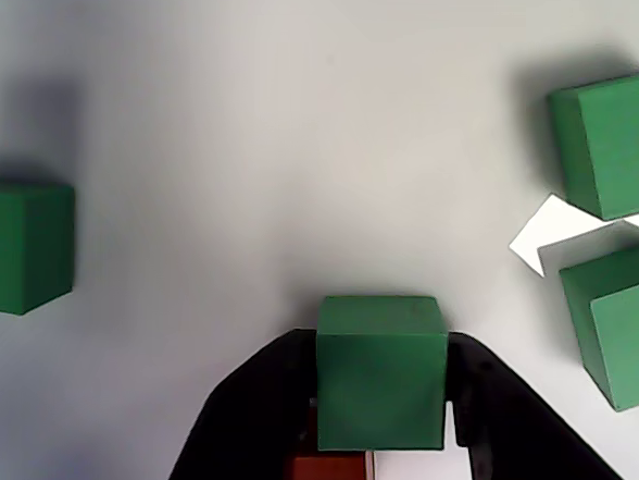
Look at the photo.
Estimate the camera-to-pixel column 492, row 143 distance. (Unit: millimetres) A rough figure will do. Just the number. 103
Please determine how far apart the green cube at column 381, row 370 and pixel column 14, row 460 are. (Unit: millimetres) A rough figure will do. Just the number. 102
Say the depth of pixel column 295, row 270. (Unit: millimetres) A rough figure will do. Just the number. 110
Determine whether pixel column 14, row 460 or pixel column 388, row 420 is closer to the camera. pixel column 388, row 420
